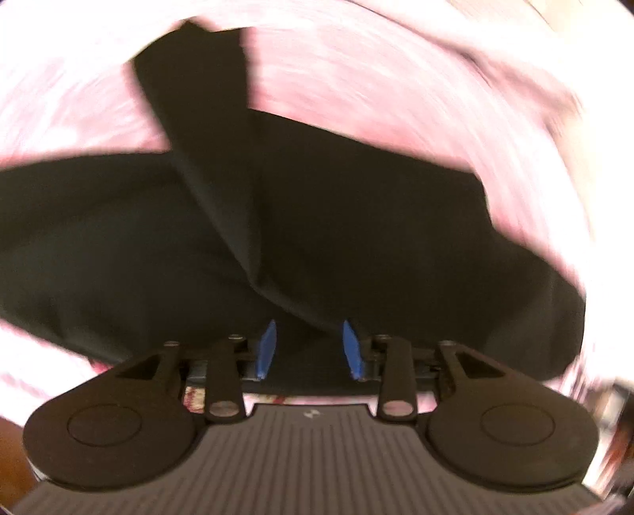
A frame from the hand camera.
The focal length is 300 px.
**Let me check the distance from the spot at pixel column 406, row 105 to the spot at pixel column 301, row 119. Give it in mm.**
205

**Quick one: depth of the spot at pixel column 370, row 227? Give it in mm.**
248

**Please determine whether the spot at pixel column 301, row 119 is closer to the camera than the spot at pixel column 288, row 302.**
no

**Which is closer: the spot at pixel column 361, row 255, the spot at pixel column 230, row 303?**
spot at pixel column 230, row 303

**Please compute the straight-line distance between the spot at pixel column 230, row 303 and the spot at pixel column 361, row 255. Give it in mm.**
109

